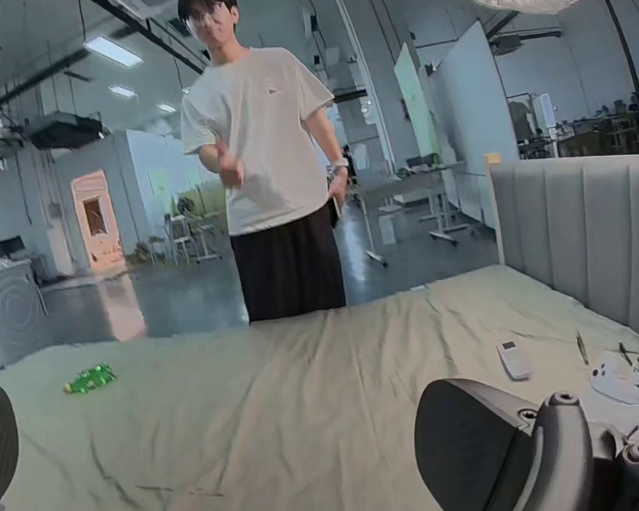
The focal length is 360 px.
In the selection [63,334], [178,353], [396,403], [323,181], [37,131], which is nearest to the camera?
[396,403]

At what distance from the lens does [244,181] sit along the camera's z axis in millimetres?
1149

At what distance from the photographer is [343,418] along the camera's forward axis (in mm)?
679

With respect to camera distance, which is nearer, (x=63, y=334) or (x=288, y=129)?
(x=288, y=129)

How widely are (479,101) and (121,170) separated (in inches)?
270.76

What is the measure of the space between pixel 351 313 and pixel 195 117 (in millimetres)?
865

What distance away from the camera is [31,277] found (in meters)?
2.358

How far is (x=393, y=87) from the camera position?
18.922 feet

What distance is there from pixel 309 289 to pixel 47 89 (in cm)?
807.2

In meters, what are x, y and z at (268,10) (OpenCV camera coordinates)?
(-0.813, -5.322, 6.512)

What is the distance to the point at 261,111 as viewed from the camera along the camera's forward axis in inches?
44.09

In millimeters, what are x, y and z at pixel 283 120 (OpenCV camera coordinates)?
(-108, -455, 1146)

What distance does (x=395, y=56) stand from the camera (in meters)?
5.673

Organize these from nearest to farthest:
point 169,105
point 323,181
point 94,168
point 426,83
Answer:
1. point 323,181
2. point 426,83
3. point 94,168
4. point 169,105

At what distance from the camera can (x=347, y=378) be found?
0.820 meters

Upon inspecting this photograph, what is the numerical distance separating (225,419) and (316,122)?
3.227ft

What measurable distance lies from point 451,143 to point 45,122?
717.4cm

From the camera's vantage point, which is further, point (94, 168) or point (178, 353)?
point (94, 168)

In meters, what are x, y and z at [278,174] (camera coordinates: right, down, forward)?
(-0.132, -0.269, 1.159)

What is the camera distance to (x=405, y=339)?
947 mm

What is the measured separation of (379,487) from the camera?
487 millimetres

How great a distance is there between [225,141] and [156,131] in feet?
25.353

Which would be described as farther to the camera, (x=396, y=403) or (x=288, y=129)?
(x=288, y=129)
